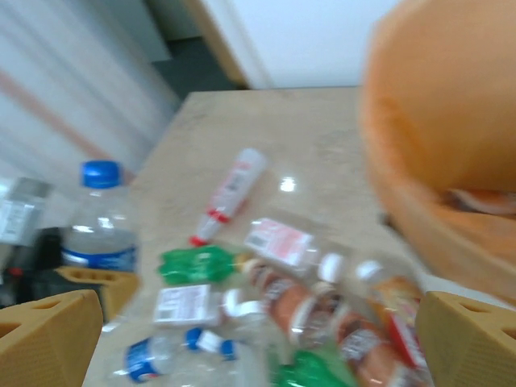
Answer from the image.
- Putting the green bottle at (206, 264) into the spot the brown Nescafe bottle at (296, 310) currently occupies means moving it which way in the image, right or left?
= right
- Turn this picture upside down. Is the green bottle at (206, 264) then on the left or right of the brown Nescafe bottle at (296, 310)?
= right
